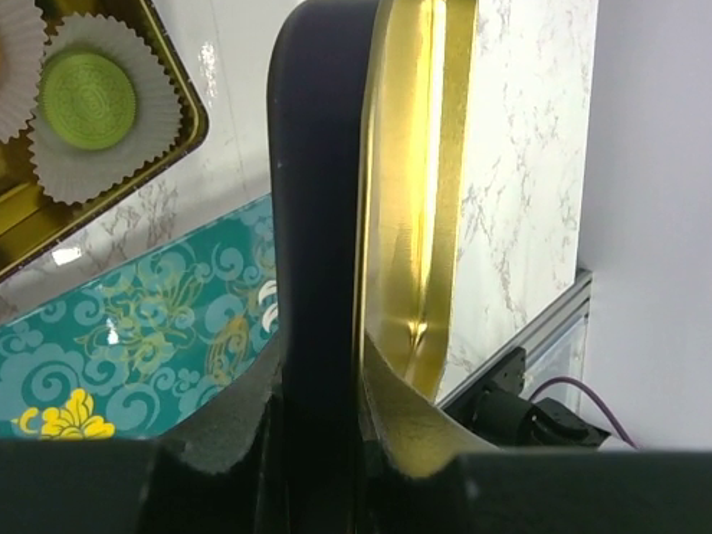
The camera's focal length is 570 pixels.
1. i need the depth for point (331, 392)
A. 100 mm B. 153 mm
A
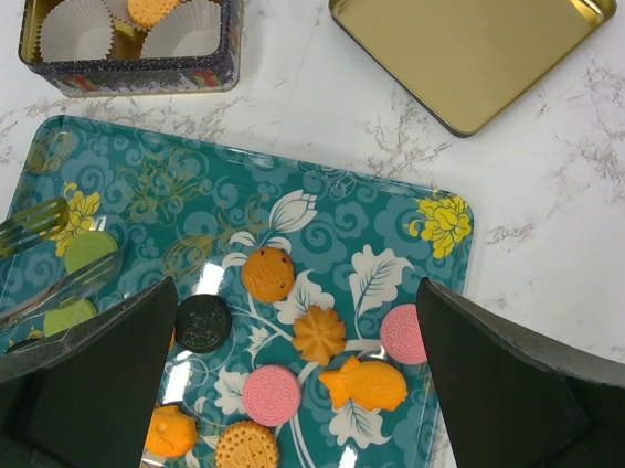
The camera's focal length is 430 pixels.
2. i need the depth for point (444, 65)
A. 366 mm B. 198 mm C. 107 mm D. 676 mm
A
